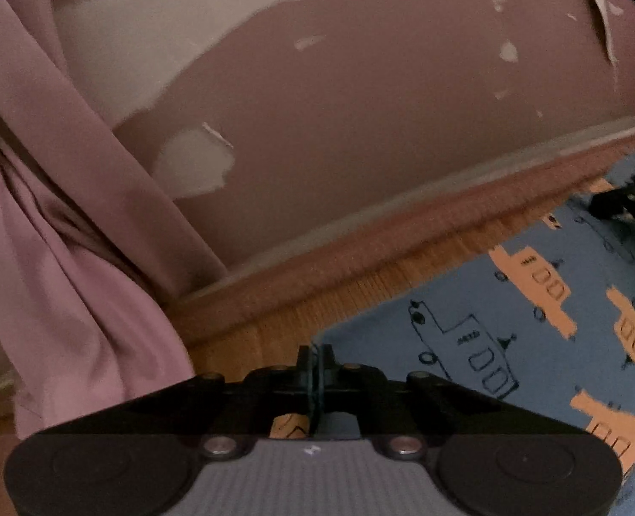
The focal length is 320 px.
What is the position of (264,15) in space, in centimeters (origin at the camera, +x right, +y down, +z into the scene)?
(-3.6, -16.8, 16.8)

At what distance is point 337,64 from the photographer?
0.202 metres

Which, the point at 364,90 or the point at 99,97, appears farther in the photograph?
the point at 364,90

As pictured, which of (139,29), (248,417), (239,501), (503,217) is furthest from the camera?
(503,217)

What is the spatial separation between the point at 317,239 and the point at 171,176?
4.97 inches

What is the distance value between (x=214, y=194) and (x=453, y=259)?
0.181 meters

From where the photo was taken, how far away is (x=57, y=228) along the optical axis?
145 mm

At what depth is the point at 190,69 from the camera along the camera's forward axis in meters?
0.174

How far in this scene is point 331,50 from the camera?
0.195 m

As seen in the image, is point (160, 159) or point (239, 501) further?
point (160, 159)

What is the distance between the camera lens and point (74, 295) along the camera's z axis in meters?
0.157

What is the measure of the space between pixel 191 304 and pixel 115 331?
6.8cm

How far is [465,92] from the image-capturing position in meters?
0.239

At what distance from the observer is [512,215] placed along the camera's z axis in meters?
0.212

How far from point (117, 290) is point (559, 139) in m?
0.485

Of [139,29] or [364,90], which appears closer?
[139,29]

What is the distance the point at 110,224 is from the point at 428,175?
264 mm

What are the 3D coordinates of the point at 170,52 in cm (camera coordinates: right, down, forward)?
(-9.8, -14.1, 16.3)

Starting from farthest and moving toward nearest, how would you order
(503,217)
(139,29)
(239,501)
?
(503,217) > (139,29) > (239,501)

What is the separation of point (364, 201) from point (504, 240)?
12.3 centimetres

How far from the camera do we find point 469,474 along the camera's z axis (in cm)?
4.4

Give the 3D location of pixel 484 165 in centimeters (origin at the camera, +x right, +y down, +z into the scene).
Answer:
(16.6, -9.3, 27.2)

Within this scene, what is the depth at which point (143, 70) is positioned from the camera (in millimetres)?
163
